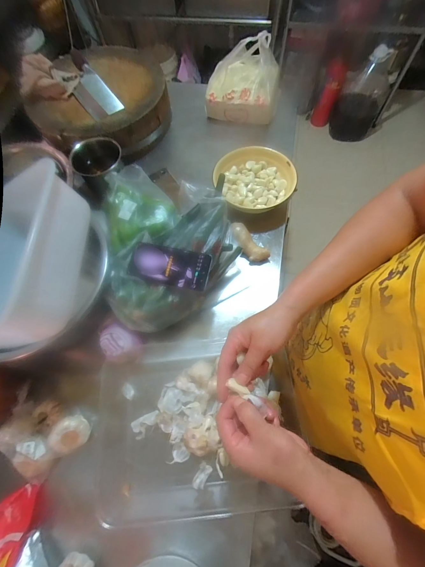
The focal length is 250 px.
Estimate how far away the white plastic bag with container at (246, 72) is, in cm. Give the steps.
Opposite edges: (263, 30), (263, 125)
Real span: about 29.1 cm
Span in pixels = 125 - 30 = 95 px
Depth = focal length * real span / span in pixels = 250 * 29.1 / 95 = 76.6 cm
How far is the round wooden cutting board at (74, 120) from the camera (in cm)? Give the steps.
Opposite edges: (24, 105), (171, 105)
Real span: about 45.1 cm
Span in pixels = 171 - 24 = 147 px
Depth = focal length * real span / span in pixels = 250 * 45.1 / 147 = 76.7 cm
